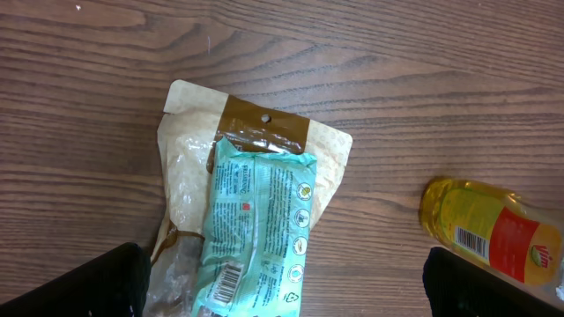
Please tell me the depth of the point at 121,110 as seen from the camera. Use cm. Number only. 21.7
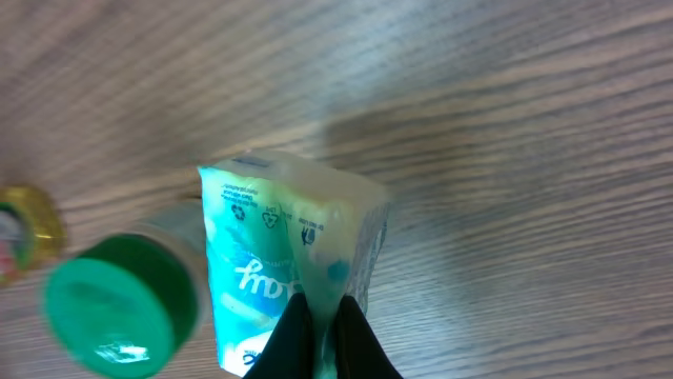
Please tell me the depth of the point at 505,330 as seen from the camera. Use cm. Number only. 20.9
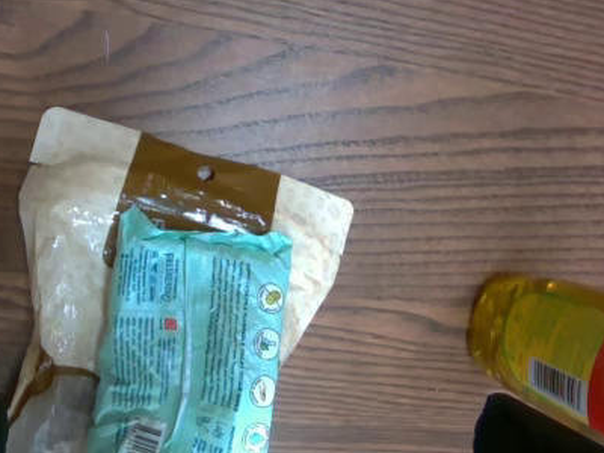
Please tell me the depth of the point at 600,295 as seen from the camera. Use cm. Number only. 24.5
